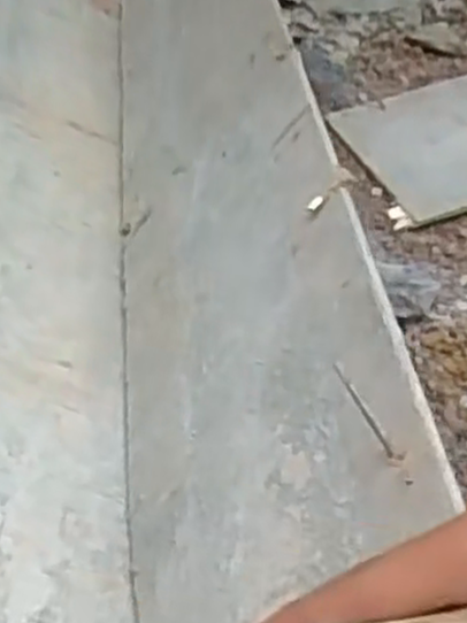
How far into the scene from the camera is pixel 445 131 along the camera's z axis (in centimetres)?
103.8

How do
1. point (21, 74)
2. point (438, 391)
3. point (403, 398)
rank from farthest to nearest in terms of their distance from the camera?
1. point (21, 74)
2. point (438, 391)
3. point (403, 398)

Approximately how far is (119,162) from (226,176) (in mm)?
271

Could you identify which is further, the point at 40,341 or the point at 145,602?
the point at 40,341

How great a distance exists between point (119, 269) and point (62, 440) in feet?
0.736

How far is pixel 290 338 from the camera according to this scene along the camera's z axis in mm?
537

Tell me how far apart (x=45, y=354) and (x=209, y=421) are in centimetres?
17.4

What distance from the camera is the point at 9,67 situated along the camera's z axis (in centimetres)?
99.7

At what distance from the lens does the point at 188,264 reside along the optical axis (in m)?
0.689

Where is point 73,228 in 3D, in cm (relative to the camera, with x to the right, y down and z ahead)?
(-14.7, -7.6, 82.6)

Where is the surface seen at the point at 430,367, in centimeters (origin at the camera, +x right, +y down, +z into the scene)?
(17.5, 5.0, 80.9)

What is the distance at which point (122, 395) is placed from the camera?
69.1 centimetres

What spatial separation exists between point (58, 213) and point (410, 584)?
2.116 feet

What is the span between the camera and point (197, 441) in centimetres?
57.3

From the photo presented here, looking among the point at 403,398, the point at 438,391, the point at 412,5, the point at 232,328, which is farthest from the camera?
the point at 412,5

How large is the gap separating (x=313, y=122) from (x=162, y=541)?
1.003 feet

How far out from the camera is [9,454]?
0.595m

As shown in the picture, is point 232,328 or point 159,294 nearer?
point 232,328

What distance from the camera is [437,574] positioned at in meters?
0.242

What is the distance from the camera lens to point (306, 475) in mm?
468

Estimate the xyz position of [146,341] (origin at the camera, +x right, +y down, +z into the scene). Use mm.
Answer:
(-67, 24, 695)

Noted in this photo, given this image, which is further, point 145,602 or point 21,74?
point 21,74

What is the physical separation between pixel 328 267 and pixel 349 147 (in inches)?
21.20
